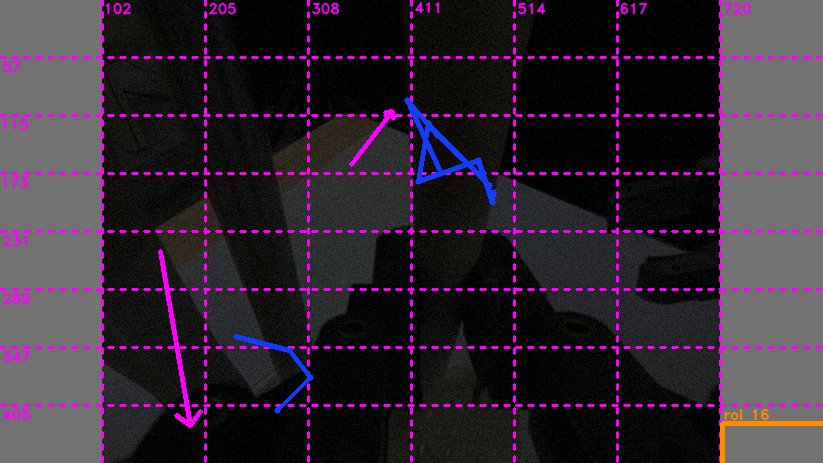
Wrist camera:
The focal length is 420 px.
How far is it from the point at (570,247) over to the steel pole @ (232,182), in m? About 0.410 m
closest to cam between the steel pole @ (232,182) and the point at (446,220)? The point at (446,220)
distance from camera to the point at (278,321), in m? About 0.142 m
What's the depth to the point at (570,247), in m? About 0.450 m
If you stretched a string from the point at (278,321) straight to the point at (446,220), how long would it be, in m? About 0.091 m
